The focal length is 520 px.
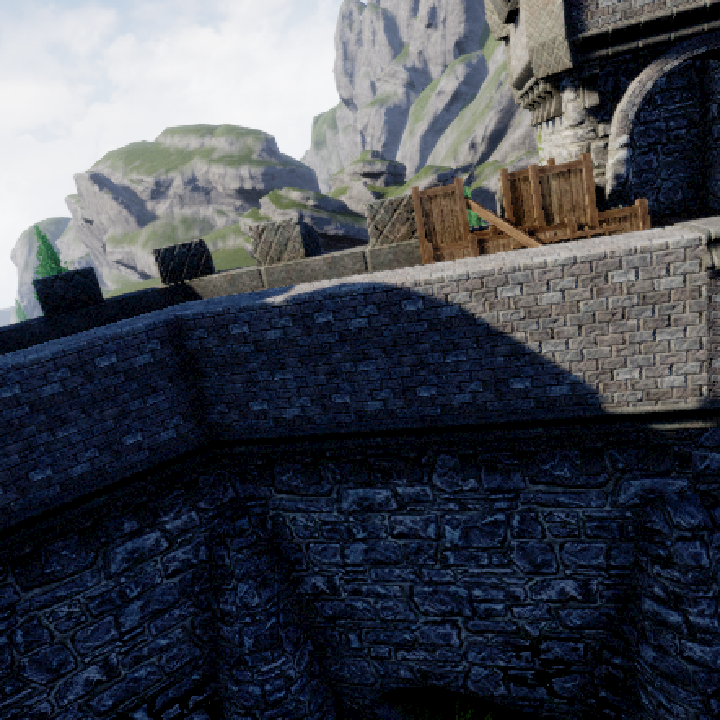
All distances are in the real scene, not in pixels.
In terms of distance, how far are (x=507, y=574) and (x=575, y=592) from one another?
1238 mm

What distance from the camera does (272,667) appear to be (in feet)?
36.0

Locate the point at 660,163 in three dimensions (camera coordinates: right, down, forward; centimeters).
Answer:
(814, -539, 1465)

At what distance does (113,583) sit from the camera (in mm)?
9931

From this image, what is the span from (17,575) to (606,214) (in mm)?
13145

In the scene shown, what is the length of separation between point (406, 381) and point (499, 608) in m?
5.29

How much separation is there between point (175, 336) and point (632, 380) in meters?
7.55

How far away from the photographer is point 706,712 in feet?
30.2

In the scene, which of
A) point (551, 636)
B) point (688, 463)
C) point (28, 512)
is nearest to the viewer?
point (28, 512)

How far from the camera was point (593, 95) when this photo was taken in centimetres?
1080

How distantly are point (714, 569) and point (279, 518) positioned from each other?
7641mm

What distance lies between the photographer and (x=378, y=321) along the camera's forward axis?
8.56m

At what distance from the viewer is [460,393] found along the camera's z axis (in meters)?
8.76

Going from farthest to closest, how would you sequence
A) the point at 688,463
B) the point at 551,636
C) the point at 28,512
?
the point at 551,636, the point at 688,463, the point at 28,512

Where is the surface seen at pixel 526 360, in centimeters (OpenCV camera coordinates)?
(257, -1, 837)

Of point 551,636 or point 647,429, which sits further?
point 551,636

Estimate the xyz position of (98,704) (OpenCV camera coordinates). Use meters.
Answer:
(-5.17, 6.76, 10.22)

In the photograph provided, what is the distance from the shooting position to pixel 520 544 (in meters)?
10.2

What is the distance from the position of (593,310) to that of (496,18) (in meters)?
11.3

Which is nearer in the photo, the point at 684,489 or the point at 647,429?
the point at 647,429

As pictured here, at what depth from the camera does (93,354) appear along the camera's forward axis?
8.53 metres

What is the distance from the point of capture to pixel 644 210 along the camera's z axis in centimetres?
1082

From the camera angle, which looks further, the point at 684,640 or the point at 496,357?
the point at 684,640
